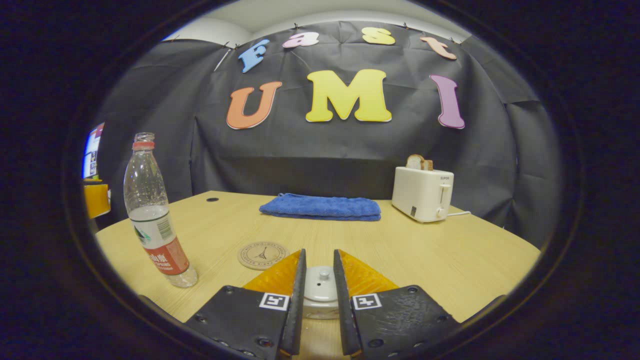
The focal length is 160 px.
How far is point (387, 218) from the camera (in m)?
0.450
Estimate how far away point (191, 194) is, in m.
0.733
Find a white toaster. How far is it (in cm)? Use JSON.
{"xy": [423, 186], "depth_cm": 38.6}
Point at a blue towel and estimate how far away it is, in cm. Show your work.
Pixel: (292, 205)
Endpoints: (265, 204), (380, 210)
Apparent size = sqrt((380 - 265)**2 + (210 - 204)**2) = 115 px
True size ~ 35.3 cm
Depth = focal length * true size / apparent size = 160 * 35.3 / 115 = 49.1 cm
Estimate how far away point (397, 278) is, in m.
0.186
